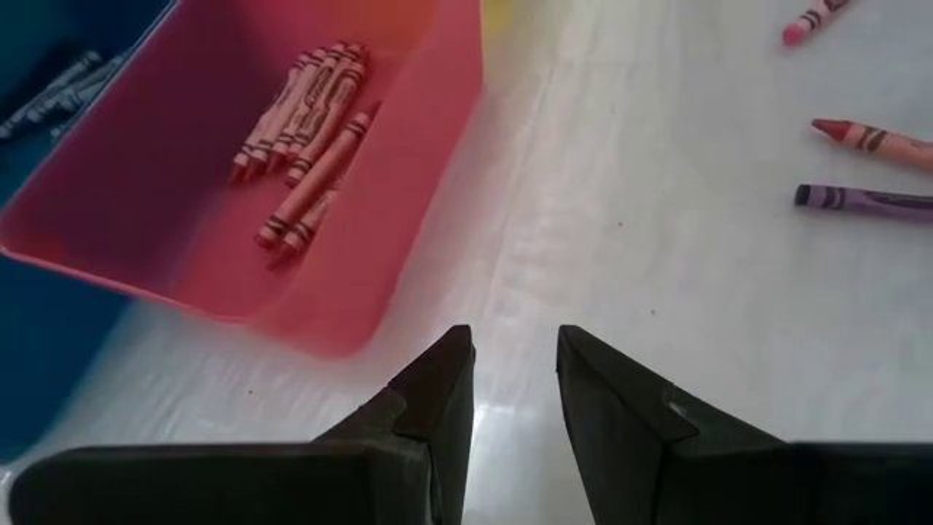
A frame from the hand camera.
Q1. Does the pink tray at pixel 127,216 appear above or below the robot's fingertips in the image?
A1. above

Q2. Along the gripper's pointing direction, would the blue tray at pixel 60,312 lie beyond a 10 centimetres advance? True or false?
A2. false

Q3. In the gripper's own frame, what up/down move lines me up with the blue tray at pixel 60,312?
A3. down 2.5 centimetres

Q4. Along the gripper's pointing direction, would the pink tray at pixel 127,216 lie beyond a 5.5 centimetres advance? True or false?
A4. true

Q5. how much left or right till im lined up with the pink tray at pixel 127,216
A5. left 15.6 centimetres

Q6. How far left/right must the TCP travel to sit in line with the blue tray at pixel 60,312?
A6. left 17.5 centimetres

